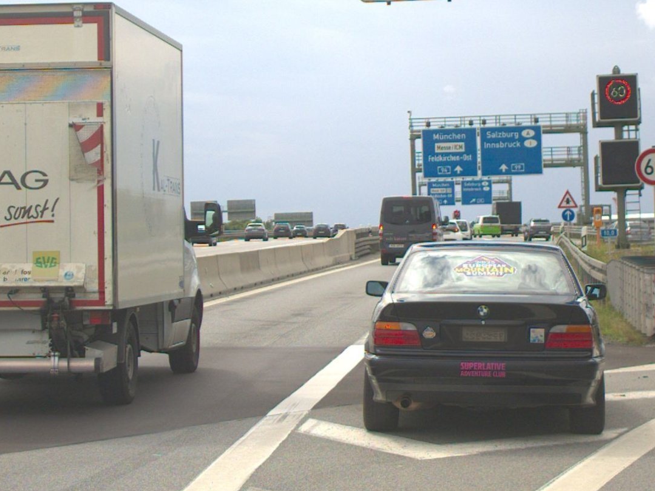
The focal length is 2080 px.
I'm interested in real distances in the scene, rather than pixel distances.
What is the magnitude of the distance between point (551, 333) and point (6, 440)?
3.86 m

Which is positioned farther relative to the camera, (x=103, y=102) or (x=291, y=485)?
(x=103, y=102)

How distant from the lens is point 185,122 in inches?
717

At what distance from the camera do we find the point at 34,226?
49.2 ft

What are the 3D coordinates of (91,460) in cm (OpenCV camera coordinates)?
(-148, 134, 1301)

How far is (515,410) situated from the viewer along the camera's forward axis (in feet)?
44.9

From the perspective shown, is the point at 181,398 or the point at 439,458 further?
the point at 181,398

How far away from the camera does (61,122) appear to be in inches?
576

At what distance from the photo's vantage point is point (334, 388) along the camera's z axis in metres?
18.6

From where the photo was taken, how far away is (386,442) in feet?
46.4

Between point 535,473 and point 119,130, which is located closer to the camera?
point 535,473

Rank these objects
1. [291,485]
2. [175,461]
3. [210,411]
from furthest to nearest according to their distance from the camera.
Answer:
[210,411] > [175,461] > [291,485]

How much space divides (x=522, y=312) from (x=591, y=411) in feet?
2.89

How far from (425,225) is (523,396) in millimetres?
55197

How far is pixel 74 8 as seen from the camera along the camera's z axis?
14.6 meters

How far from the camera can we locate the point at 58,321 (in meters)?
15.6

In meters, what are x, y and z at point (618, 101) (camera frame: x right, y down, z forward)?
(10.06, -4.93, 72.32)

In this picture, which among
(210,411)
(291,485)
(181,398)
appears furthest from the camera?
(181,398)

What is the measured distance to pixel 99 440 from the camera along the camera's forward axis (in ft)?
48.2

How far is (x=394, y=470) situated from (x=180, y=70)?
619 centimetres

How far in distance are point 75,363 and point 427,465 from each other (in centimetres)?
343

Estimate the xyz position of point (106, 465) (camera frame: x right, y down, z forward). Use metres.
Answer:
(-1.36, 1.35, 12.78)

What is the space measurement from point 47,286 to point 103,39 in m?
1.79
